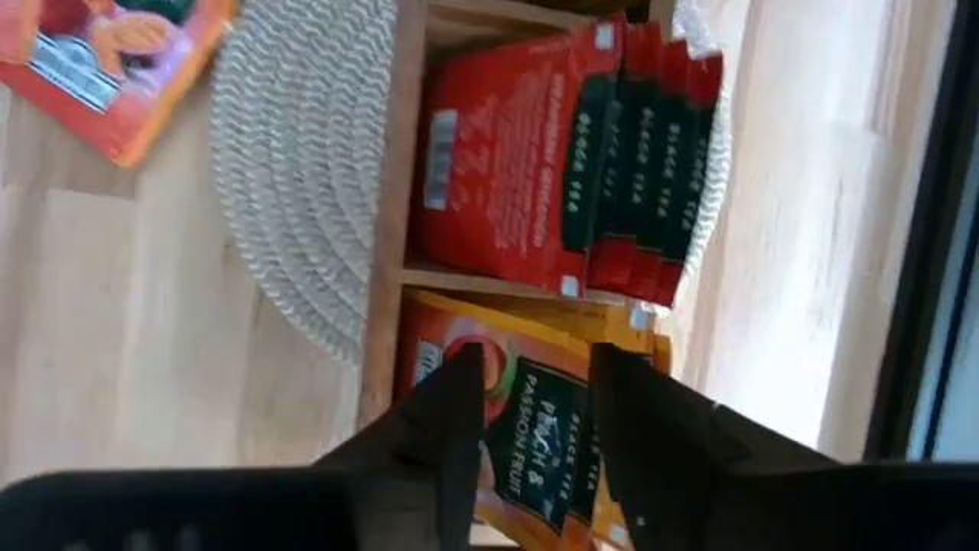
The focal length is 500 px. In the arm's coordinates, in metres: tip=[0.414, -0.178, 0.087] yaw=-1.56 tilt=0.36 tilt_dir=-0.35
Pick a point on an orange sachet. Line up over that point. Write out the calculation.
Orange sachet: at (536, 429)
Spot straight below the gripper: (523, 340)
Offset right in the image ≈ 0.004 m
Offset up in the image ≈ -0.024 m
Image right, in the arm's axes = (cos(yaw), sin(yaw)) = (cos(-1.56), sin(-1.56)) = (0.011, -1.000)
Image up, in the arm's axes = (-sin(yaw), cos(yaw)) = (1.000, 0.011)
Move = offset right * image right + offset up * image up = 0.004 * (0.011, -1.000) + (-0.024) * (1.000, 0.011) = (-0.024, -0.004) m
Target = tip + move = (0.414, -0.178) + (-0.024, -0.004) = (0.390, -0.182) m
Length of the move = sqrt((-0.024)^2 + (-0.004)^2) = 0.024 m
Lined up before the move (within 0.02 m)? 0.024 >= 0.02, so no
